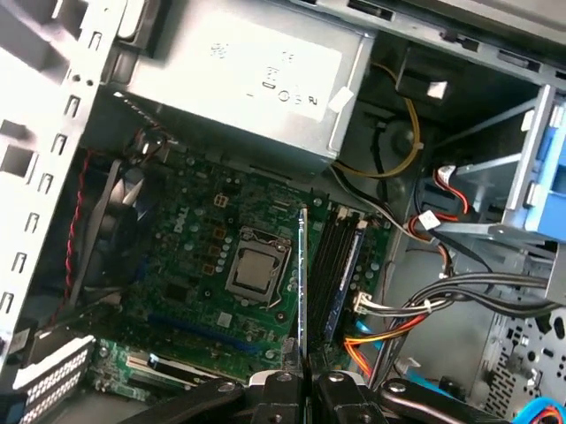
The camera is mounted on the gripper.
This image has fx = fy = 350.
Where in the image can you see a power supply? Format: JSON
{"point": [240, 71]}
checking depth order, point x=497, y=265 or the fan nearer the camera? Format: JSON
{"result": "fan"}
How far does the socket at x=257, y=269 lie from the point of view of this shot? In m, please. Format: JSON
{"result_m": 0.341}
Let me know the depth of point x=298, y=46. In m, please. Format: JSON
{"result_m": 0.207}
